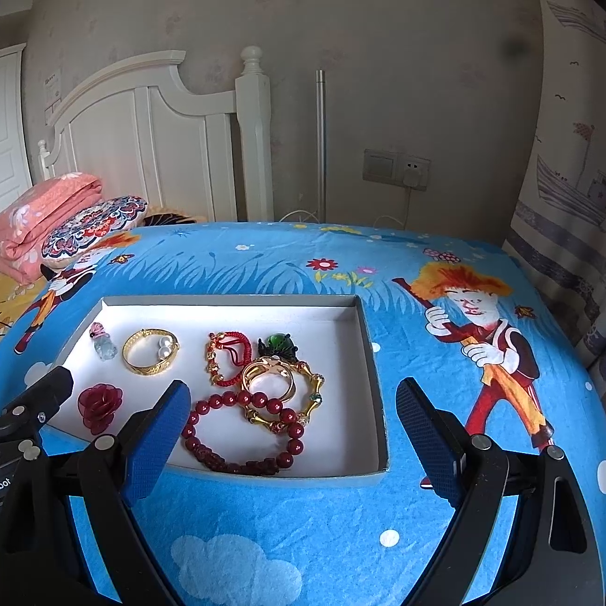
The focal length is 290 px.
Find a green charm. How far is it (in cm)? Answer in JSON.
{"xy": [280, 346], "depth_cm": 25.0}
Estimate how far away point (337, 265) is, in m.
0.38
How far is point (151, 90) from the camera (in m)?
0.67
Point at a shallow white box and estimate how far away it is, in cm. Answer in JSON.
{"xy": [345, 434], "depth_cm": 19.3}
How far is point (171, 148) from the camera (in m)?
0.79
